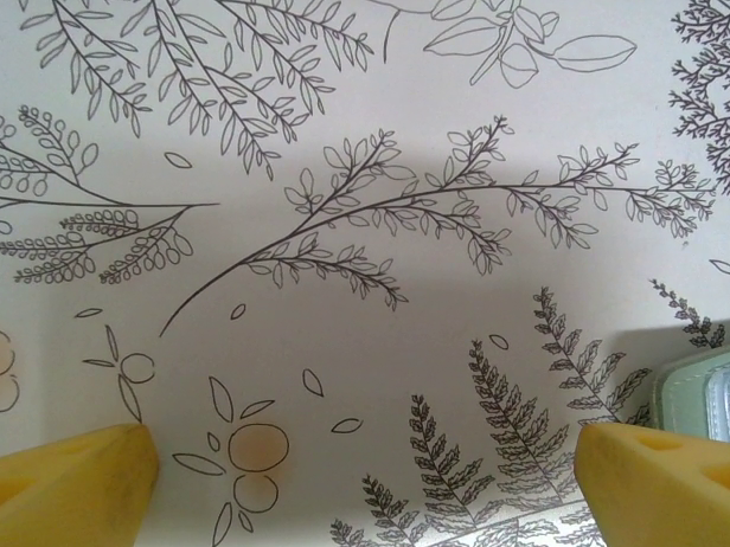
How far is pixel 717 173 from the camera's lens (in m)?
0.109

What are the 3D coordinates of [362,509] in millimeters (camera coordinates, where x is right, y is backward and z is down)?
(-1, -103, 53)

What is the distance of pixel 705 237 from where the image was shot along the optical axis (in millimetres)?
109

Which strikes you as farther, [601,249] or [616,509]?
[601,249]

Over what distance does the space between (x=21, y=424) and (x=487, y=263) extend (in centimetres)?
10.4

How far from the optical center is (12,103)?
93 millimetres

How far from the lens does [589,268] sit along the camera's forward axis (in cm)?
10.6

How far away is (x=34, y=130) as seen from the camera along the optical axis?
9.4 cm

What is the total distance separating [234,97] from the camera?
0.097m

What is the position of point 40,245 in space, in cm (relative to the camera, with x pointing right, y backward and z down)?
(-6.6, -9.4, -0.6)

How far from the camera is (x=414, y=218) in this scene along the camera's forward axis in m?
0.102

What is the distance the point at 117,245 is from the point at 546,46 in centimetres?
10.4

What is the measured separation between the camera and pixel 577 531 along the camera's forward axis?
10.8cm

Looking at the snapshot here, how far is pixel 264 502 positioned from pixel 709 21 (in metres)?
0.152

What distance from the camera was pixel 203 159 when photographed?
0.097 m

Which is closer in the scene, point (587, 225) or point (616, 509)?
point (616, 509)

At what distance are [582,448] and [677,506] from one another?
1.03 inches

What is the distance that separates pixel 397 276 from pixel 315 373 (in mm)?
28

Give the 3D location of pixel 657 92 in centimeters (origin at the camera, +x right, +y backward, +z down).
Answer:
(6.9, -10.7, -4.3)

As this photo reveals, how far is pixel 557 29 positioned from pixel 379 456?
0.105 m
